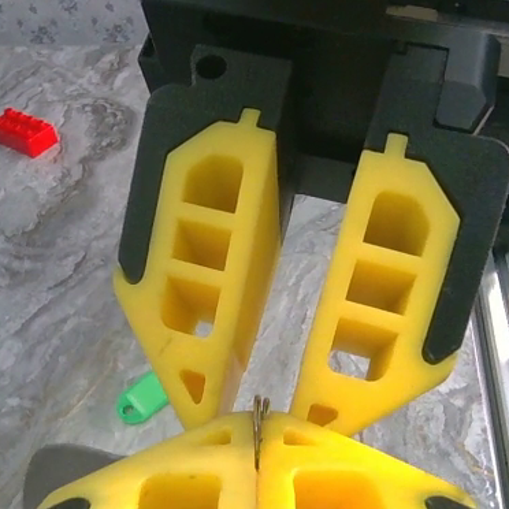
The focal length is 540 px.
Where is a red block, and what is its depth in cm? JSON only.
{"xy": [15, 130], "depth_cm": 49.8}
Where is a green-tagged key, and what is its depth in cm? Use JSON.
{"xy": [144, 398], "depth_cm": 30.4}
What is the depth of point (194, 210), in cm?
10.2
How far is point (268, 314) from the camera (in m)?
0.346
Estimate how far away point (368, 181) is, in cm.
9.6
